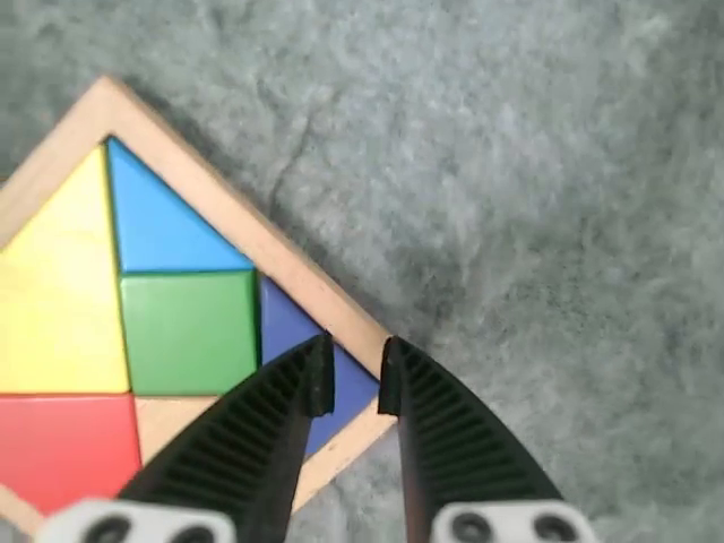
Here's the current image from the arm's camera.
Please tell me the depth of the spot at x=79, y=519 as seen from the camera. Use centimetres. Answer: About 7.1 cm from the camera.
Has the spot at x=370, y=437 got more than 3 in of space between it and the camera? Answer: Yes.
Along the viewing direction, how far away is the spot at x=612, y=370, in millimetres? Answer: I'd say 162 mm.
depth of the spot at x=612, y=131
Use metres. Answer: Around 0.144 m.
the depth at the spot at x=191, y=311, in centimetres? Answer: Its depth is about 13.9 cm.
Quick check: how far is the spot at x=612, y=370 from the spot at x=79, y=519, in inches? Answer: I get 5.8 in.
